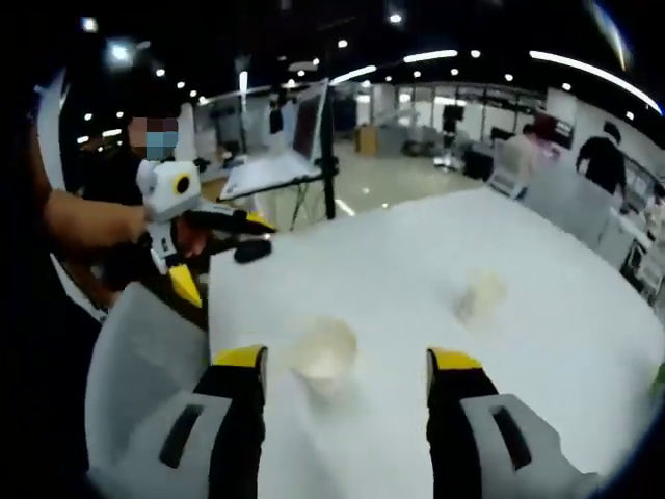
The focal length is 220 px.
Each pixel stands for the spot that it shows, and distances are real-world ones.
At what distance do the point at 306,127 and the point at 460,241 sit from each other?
533mm

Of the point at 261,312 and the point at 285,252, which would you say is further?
the point at 285,252

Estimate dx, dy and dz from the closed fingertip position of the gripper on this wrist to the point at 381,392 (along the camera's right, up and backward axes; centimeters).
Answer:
(4.0, -12.7, -11.4)

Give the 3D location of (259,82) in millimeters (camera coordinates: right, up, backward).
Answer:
(-2191, 4454, -4179)

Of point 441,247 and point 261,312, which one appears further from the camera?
point 441,247

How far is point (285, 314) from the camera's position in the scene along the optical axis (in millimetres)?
361

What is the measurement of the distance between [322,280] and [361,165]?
4.41 m

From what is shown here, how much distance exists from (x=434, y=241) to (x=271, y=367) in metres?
0.47

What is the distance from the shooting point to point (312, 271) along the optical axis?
454 millimetres

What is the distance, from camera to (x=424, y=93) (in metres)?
4.16

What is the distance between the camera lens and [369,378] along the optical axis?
0.26 metres

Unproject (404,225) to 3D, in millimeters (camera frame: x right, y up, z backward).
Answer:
(176, 78, -605)

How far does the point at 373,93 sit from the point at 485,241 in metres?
5.87

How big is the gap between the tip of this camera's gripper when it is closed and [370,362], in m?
0.19

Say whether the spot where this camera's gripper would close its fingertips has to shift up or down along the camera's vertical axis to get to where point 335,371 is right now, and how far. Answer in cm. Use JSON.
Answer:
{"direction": "down", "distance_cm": 4.9}

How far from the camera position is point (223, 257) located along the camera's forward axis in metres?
0.51

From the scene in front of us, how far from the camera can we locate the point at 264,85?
4.29 metres

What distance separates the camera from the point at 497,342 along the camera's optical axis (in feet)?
0.90

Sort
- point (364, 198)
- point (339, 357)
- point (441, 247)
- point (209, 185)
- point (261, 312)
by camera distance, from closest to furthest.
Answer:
point (339, 357) < point (261, 312) < point (441, 247) < point (209, 185) < point (364, 198)

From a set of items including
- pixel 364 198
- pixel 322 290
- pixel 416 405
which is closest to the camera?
pixel 416 405

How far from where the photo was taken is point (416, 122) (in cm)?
471.5

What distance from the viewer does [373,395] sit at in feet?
0.79

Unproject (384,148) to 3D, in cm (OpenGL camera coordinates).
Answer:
(101.3, 250.3, -480.1)

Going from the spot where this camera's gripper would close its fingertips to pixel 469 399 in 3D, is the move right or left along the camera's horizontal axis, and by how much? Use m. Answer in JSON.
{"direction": "right", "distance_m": 0.035}

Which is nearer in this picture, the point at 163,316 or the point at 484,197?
the point at 163,316

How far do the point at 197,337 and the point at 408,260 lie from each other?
17.79 inches

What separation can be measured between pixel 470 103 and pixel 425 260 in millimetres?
5734
